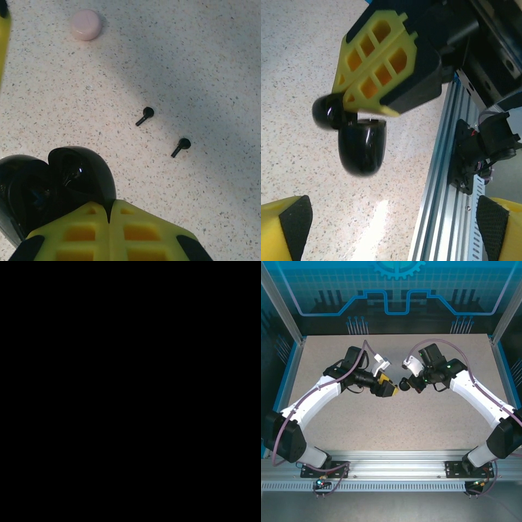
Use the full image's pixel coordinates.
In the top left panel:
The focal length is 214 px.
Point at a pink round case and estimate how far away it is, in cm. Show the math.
Pixel: (86, 24)
Opposite edges: (71, 26), (102, 23)
Size in pixels = sqrt((102 - 71)^2 + (26 - 23)^2) = 31 px
Real size ≈ 4.7 cm
Distance from the camera = focal length * real size / size in pixels = 214 * 4.7 / 31 = 32.4 cm
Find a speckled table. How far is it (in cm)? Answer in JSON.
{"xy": [225, 65], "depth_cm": 32.0}
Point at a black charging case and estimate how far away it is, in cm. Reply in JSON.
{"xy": [48, 185], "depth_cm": 8.1}
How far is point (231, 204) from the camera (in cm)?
28.1
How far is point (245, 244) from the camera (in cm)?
27.1
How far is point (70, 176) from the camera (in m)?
0.084
